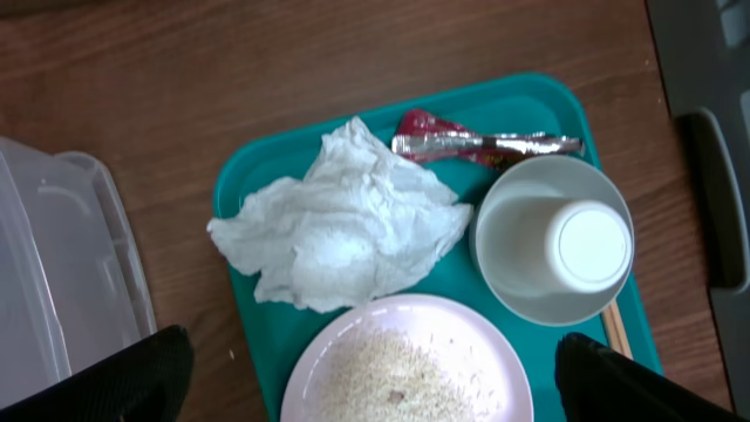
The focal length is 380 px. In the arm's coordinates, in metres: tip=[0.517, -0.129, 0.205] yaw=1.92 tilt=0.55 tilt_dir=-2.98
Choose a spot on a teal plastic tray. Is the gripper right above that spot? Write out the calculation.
Teal plastic tray: pixel (524, 103)
Where the gripper would land: (346, 279)
Gap right in the picture ≈ 0.148 m
Gap up in the picture ≈ 0.143 m
Picture right, in the arm's axes = (cos(yaw), sin(yaw)) = (cos(1.92), sin(1.92)) = (-0.342, 0.940)
Picture up, in the arm's axes = (-sin(yaw), cos(yaw)) = (-0.940, -0.342)
Move = gap right × picture right + gap up × picture up = 0.148 × (-0.342, 0.940) + 0.143 × (-0.940, -0.342) = (-0.185, 0.090) m
Target = tip + move = (0.517, -0.129) + (-0.185, 0.090) = (0.332, -0.039) m
Distance to move = √((-0.185)² + 0.090²) = 0.206 m
Lined up (within 0.02 m)? 0.206 ≥ 0.02, so no
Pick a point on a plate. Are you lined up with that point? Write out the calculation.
Plate: pixel (443, 328)
Where the gripper would land: (346, 279)
Gap right in the picture ≈ 0.075 m
Gap up in the picture ≈ -0.039 m
Picture right, in the arm's axes = (cos(yaw), sin(yaw)) = (cos(1.92), sin(1.92)) = (-0.342, 0.940)
Picture up, in the arm's axes = (-sin(yaw), cos(yaw)) = (-0.940, -0.342)
Move = gap right × picture right + gap up × picture up = 0.075 × (-0.342, 0.940) + (-0.039) × (-0.940, -0.342) = (0.011, 0.084) m
Target = tip + move = (0.517, -0.129) + (0.011, 0.084) = (0.528, -0.045) m
Distance to move = √(0.011² + 0.084²) = 0.085 m
Lined up (within 0.02 m)? 0.085 ≥ 0.02, so no
